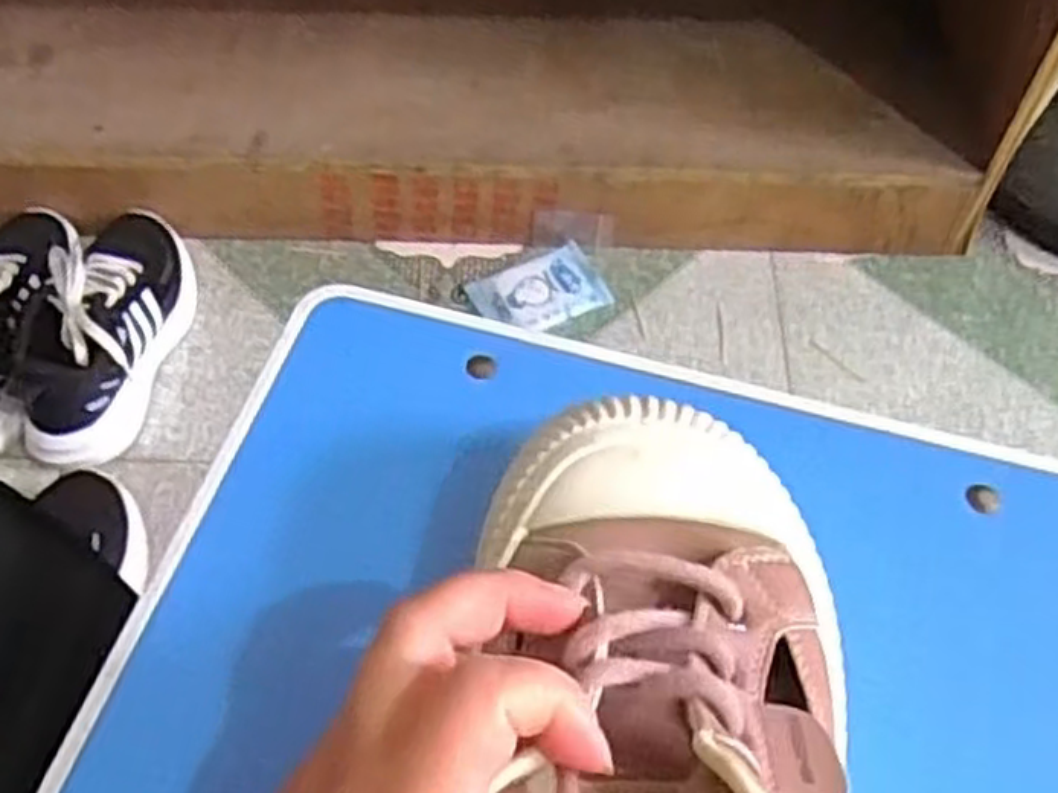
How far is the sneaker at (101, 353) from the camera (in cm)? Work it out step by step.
Edge pixels: (149, 211), (51, 465)
Physical size parallel to the image plane ≈ 22.6 cm
Size in the image = √((149 - 51)² + (465 - 211)²) = 272 px
Focal length ≈ 1080 px
Distance = focal length × physical size / size in the image = 1080 × 22.6 / 272 = 89.7 cm
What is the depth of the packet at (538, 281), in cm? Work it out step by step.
Edge pixels: (480, 315), (595, 269)
Physical size parallel to the image plane ≈ 11.1 cm
Size in the image = √((595 - 480)² + (315 - 269)²) = 124 px
Distance = focal length × physical size / size in the image = 1080 × 11.1 / 124 = 96.7 cm
